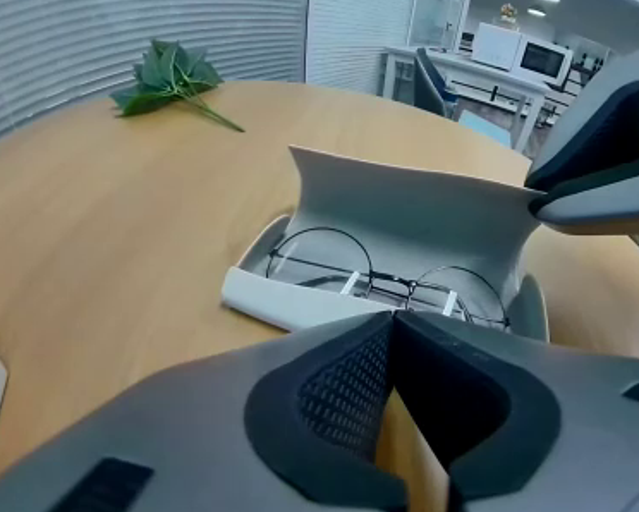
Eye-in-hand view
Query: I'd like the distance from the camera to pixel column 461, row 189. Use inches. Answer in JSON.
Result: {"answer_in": 4.5}
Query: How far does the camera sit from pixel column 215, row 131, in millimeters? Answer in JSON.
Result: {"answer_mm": 298}
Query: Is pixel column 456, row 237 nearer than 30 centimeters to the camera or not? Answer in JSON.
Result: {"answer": true}
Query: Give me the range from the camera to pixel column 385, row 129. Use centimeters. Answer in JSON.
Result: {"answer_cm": 31.2}
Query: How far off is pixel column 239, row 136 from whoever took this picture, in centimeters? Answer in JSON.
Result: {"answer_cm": 28.7}
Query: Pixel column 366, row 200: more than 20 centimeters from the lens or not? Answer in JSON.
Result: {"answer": false}
